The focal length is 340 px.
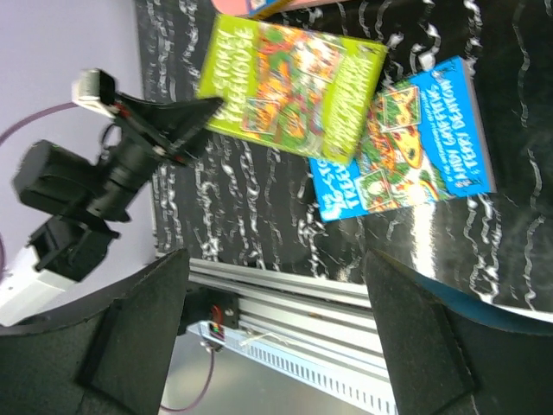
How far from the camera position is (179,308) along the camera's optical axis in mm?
134

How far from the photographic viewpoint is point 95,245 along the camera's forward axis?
41.4 cm

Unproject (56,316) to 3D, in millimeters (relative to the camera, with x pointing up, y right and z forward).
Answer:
(-24, -51, 77)

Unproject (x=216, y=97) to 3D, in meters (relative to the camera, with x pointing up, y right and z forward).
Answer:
(0.132, -0.074, 0.391)

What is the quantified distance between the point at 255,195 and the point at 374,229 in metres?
0.222

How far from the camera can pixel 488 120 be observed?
1.052 ft

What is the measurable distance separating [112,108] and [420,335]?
0.401 metres

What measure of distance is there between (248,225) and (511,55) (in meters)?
0.422

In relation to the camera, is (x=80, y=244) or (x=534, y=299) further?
(x=80, y=244)

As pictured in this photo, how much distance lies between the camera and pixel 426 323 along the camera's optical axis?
3.39 inches

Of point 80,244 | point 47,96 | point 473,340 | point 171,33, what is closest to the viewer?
point 473,340

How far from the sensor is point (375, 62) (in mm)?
349

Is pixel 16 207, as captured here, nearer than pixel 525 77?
No

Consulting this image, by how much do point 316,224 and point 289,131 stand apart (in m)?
0.153

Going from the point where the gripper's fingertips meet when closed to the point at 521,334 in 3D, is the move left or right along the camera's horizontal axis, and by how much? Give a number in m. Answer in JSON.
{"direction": "right", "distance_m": 0.039}

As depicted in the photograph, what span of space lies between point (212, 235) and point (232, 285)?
4.16 inches

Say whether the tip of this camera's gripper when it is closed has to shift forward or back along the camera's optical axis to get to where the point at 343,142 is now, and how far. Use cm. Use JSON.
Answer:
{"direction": "forward", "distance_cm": 22.0}

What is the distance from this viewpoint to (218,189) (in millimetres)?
637

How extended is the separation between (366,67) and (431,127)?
0.091m

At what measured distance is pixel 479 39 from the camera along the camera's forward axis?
31.8cm

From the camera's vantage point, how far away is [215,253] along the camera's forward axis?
66.5 cm

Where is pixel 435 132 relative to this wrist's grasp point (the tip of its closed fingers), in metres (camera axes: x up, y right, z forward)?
(0.097, 0.155, 0.183)

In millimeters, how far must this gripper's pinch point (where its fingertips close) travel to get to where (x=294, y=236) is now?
365

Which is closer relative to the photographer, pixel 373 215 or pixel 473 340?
pixel 473 340

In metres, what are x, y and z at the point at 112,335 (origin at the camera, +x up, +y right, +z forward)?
(-0.030, -0.041, 0.081)

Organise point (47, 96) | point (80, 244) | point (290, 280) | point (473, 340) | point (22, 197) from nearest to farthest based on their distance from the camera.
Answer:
point (473, 340) < point (22, 197) < point (80, 244) < point (290, 280) < point (47, 96)

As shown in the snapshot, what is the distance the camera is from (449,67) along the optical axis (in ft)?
1.038
